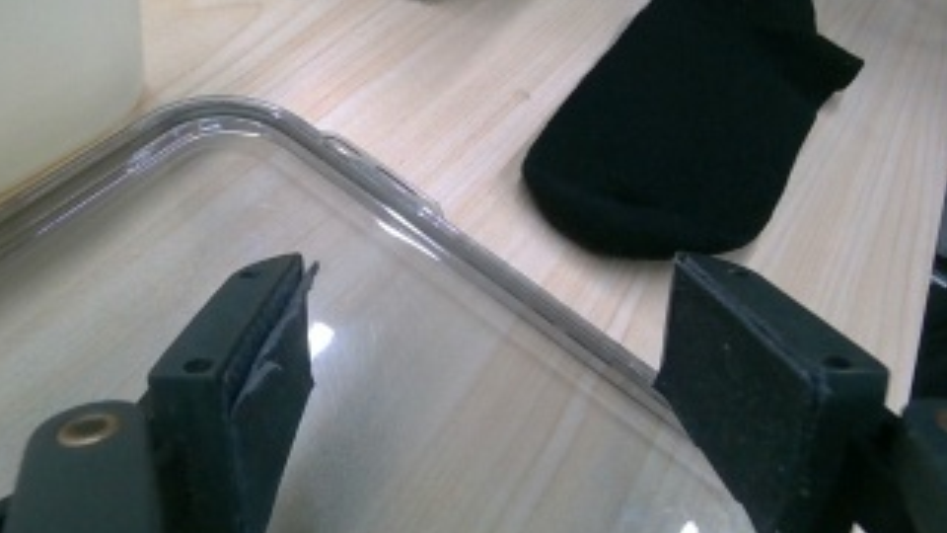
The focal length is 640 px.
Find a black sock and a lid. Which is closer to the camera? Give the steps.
Black sock: pixel (667, 146), depth ≈ 21.7 cm
Lid: pixel (501, 487), depth ≈ 14.6 cm
Comparison: 14.6 < 21.7
Closer: lid
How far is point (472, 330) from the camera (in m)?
0.17
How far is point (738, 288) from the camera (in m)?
0.09
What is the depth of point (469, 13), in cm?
23.8
